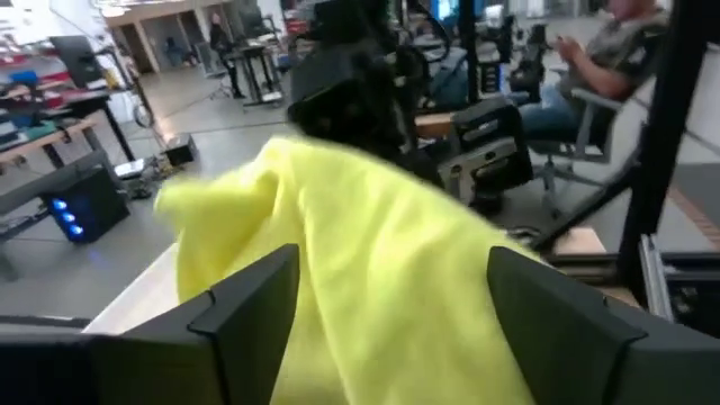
Work out how far the gripper fingertips are from the neon-yellow cloth seen at (398, 343). A rough figure will do. Say it as you would aloud.
Two centimetres.
